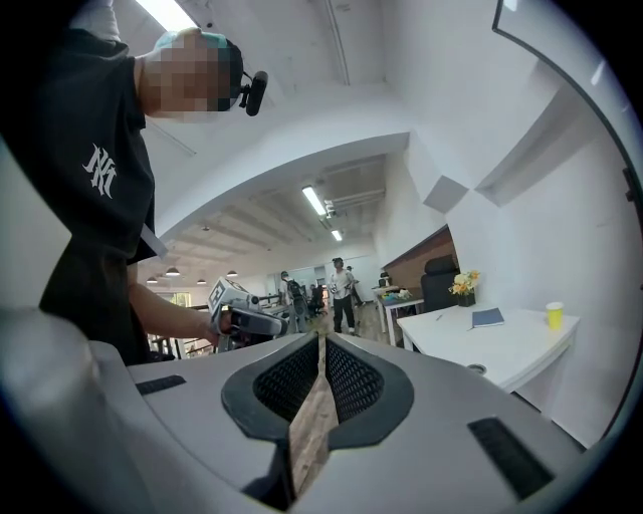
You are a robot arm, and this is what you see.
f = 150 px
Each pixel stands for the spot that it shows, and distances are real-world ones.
| the spot at (440, 296) ↔ the spot at (387, 184) distance | 7.6 feet |
| d(the spot at (415, 180), the spot at (301, 254)) | 14.2 feet |
| depth of the spot at (387, 184) | 8.7 feet |
| the spot at (228, 301) to the spot at (384, 171) straight line | 10.8 feet |
| camera depth of the spot at (196, 176) | 5.0 feet |
| distance to the spot at (301, 254) minus distance to the spot at (228, 301) | 16.0 feet |
| the spot at (415, 180) z distance from camera | 3.7 feet |
| extra depth of the spot at (384, 171) over the spot at (440, 296) | 4.5 feet |
